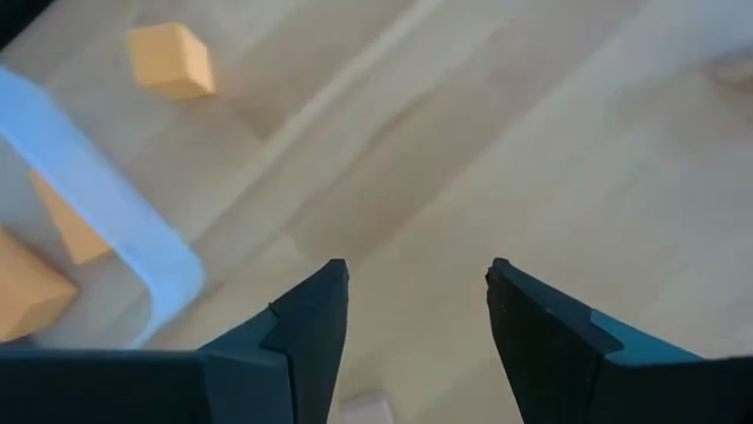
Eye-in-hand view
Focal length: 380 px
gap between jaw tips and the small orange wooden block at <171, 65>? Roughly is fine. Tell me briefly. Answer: Around 18 cm, I'd say.
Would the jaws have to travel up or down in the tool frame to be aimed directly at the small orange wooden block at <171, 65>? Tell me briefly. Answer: Move the gripper up.
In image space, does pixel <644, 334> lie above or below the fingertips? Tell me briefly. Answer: In the picture, pixel <644, 334> is below the fingertips.
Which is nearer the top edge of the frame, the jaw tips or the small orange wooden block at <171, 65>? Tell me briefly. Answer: The small orange wooden block at <171, 65> is nearer the top of the frame than the jaw tips.
